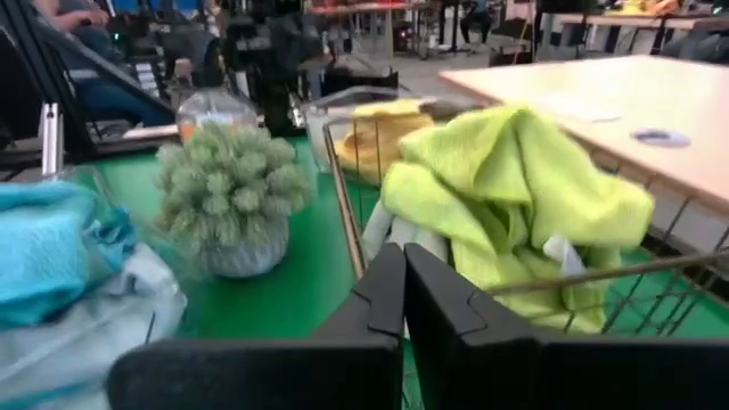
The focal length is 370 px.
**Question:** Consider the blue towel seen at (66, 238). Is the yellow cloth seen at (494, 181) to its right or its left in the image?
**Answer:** right

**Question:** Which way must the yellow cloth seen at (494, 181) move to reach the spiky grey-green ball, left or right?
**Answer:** left

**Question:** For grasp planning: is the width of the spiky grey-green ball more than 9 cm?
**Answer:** Yes

